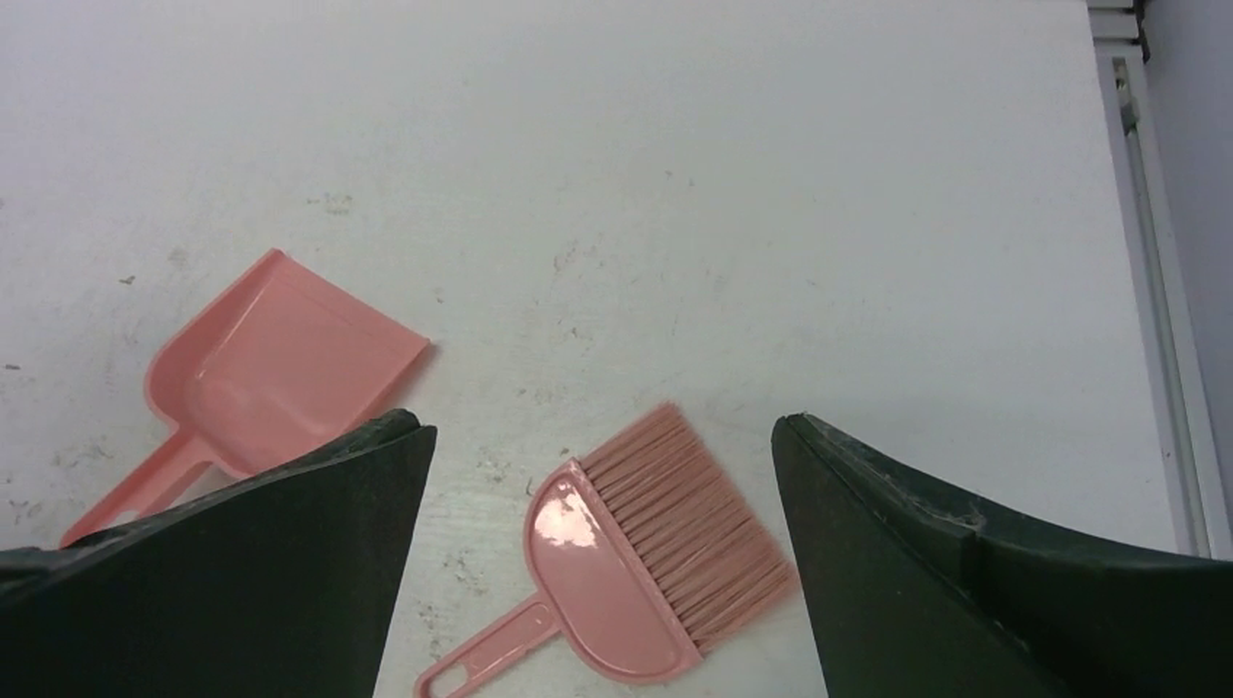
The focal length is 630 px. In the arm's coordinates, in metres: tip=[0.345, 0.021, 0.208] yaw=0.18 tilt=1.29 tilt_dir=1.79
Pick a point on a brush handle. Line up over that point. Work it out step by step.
Brush handle: at (524, 628)
Spot straight below the gripper: (656, 537)
Error right in the image ~ -0.070 m
Error up in the image ~ -0.045 m
Image right, in the arm's axes = (cos(yaw), sin(yaw)) = (cos(0.18), sin(0.18)) = (0.984, 0.179)
Image up, in the arm's axes = (-sin(yaw), cos(yaw)) = (-0.179, 0.984)
Move = error right * image right + error up * image up = -0.070 * (0.984, 0.179) + (-0.045) * (-0.179, 0.984) = (-0.061, -0.057) m
New position = tip + move = (0.345, 0.021) + (-0.061, -0.057) = (0.284, -0.036) m
Length of the move = sqrt((-0.061)**2 + (-0.057)**2) = 0.083 m
Lined up already (within 0.02 m)? 0.083 >= 0.02, so no
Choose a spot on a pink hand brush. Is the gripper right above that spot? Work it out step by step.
Pink hand brush: at (656, 566)
Spot straight below the gripper: (656, 537)
Error right in the image ~ -0.001 m
Error up in the image ~ -0.015 m
Image right, in the arm's axes = (cos(yaw), sin(yaw)) = (cos(0.18), sin(0.18)) = (0.984, 0.179)
Image up, in the arm's axes = (-sin(yaw), cos(yaw)) = (-0.179, 0.984)
Move = error right * image right + error up * image up = -0.001 * (0.984, 0.179) + (-0.015) * (-0.179, 0.984) = (0.002, -0.015) m
New position = tip + move = (0.345, 0.021) + (0.002, -0.015) = (0.347, 0.006) m
Length of the move = sqrt(0.002**2 + (-0.015)**2) = 0.015 m
Lined up (within 0.02 m)? 0.015 < 0.02, so yes
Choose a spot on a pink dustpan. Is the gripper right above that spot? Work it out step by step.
Pink dustpan: at (288, 359)
Spot straight below the gripper: (656, 537)
Error right in the image ~ -0.233 m
Error up in the image ~ 0.114 m
Image right, in the arm's axes = (cos(yaw), sin(yaw)) = (cos(0.18), sin(0.18)) = (0.984, 0.179)
Image up, in the arm's axes = (-sin(yaw), cos(yaw)) = (-0.179, 0.984)
Move = error right * image right + error up * image up = -0.233 * (0.984, 0.179) + 0.114 * (-0.179, 0.984) = (-0.250, 0.070) m
New position = tip + move = (0.345, 0.021) + (-0.250, 0.070) = (0.095, 0.091) m
Length of the move = sqrt((-0.250)**2 + 0.070**2) = 0.260 m
Lined up (within 0.02 m)? 0.260 >= 0.02, so no
